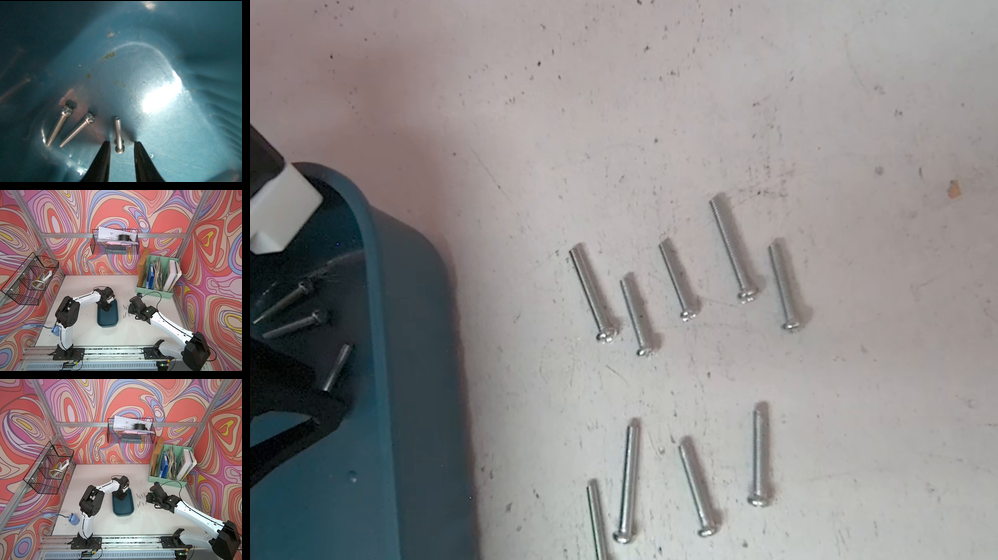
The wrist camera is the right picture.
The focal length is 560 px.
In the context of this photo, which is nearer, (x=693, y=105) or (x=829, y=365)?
(x=829, y=365)

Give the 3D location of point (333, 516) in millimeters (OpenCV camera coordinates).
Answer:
(-143, 109, 280)

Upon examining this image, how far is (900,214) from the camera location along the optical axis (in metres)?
0.21

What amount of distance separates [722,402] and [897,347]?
6.9 centimetres

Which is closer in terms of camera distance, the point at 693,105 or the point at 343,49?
the point at 693,105

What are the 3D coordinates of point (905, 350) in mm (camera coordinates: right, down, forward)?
(105, 25, 206)

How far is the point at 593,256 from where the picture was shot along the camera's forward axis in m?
0.26

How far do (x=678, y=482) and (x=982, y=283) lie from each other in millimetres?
134

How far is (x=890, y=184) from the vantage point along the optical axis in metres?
0.22

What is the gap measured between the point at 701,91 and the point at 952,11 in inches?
4.04

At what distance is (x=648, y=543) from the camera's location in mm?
225

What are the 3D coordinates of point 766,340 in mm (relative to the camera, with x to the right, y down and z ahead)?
(57, 23, 223)

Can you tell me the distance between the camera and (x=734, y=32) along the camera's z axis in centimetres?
25.1

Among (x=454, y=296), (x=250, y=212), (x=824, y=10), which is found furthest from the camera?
(x=454, y=296)

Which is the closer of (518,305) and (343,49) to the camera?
(518,305)

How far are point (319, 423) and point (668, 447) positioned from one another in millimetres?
164

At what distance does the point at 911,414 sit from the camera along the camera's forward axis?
20.1 cm

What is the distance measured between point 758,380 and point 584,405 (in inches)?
2.96

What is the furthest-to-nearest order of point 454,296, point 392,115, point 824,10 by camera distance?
point 392,115
point 454,296
point 824,10

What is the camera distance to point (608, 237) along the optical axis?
25.4 cm

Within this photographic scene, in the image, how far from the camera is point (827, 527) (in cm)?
20.5

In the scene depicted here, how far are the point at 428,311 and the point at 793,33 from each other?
0.633 ft

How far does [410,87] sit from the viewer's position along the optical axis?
0.31 meters
